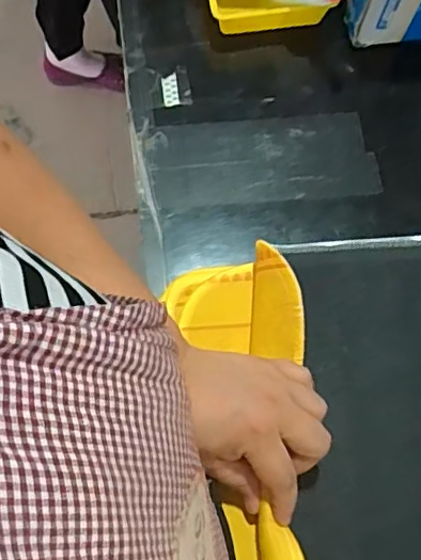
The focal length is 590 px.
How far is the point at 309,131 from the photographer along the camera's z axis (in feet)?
1.869

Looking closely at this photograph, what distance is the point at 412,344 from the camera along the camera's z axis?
464 mm

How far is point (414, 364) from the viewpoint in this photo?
1.506 feet

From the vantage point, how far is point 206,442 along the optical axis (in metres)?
0.362

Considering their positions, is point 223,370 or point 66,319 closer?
point 66,319

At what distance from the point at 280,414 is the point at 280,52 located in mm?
379

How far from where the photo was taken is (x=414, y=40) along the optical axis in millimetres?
600

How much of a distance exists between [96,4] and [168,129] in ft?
3.617

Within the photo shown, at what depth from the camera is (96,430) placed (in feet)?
0.656

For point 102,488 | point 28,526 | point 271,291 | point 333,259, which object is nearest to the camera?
point 28,526

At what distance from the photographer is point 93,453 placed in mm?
195

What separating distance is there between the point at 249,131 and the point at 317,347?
22.4 cm

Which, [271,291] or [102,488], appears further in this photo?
[271,291]

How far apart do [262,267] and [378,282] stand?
105 mm

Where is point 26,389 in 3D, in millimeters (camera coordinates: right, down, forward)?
(-58, 35, 185)

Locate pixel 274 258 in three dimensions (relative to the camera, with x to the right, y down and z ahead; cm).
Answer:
(4.6, -1.4, 43.2)

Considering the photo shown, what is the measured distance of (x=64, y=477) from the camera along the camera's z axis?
182mm

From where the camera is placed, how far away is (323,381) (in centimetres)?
44.8

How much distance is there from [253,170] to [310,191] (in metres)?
0.055

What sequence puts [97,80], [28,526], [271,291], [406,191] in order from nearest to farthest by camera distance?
[28,526] < [271,291] < [406,191] < [97,80]

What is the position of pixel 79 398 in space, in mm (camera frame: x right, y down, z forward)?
(-45, 41, 201)

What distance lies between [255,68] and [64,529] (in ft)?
1.659

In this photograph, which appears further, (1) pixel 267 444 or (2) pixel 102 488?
(1) pixel 267 444
